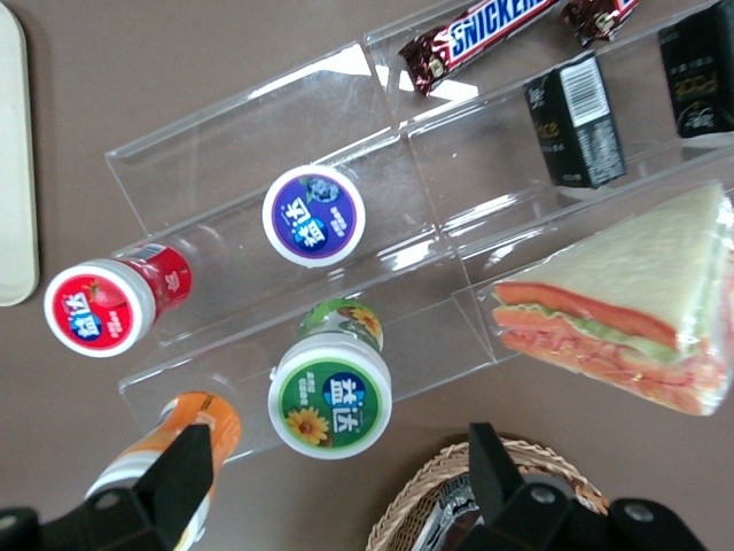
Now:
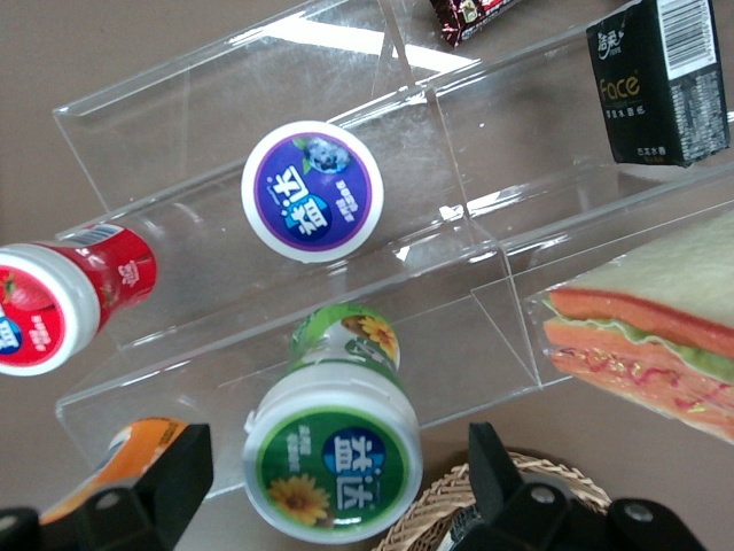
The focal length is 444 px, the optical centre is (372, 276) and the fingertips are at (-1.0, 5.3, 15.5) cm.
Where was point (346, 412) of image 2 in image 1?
[338, 361]
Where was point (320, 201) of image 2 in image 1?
[319, 222]
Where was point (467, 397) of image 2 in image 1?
[438, 372]
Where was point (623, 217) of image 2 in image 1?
[556, 227]
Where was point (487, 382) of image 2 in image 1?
[454, 360]
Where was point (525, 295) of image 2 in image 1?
[478, 289]
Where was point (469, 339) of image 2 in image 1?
[438, 325]
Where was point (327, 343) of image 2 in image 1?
[326, 323]
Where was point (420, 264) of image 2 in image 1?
[399, 267]
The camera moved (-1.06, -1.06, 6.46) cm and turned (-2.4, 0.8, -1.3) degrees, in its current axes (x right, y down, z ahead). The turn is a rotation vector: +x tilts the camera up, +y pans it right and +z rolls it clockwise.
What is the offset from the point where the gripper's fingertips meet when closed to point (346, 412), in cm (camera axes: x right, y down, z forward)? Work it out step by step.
Same point in image 1: (338, 361)
Lens distortion: small
With the camera's turn undone = (338, 361) rotated by (2.4, -0.8, 1.3) degrees = (330, 341)
Shift in y = 341 − 412 = -71 px
Pixels from centre = 341 − 276 = 65 px
Depth = (focal length × move down − pixels from centre × move ahead) / shift = (444 × (-1.06) − 65 × 6.46) / (-71) = (-470.64 − 419.9) / (-71) = -890.54 / (-71) = 12.5 cm
Right of the camera = (x − centre x) × depth / focal length = (346 − 372) × 12.5 / 444 = -0.7 cm
Down from the camera = (y − centre y) × depth / focal length = (412 − 276) × 12.5 / 444 = 3.8 cm
Offset = (right, down, depth) − fingertips = (-0.7, 3.8, 12.5) − (-1.0, 5.3, 15.5) = (0.3, -1.5, -3.0) cm
Between the fingers? no
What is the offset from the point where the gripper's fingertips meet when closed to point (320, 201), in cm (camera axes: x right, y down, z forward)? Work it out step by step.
Same point in image 1: (319, 222)
Lens distortion: small
With the camera's turn undone = (319, 222) rotated by (2.4, -0.8, 1.3) degrees = (314, 202)
Shift in x = 314 − 320 = -6 px, too small to triangulate
Depth ≈ 17.1 cm
Right of the camera = (x − centre x) × depth / focal length = (320 − 372) × 17.1 / 444 = -2.0 cm
Down from the camera = (y − centre y) × depth / focal length = (201 − 276) × 17.1 / 444 = -2.9 cm
Offset = (right, down, depth) − fingertips = (-2.0, -2.9, 17.1) − (-1.0, 5.3, 15.5) = (-1.0, -8.2, 1.6) cm
Between the fingers? no
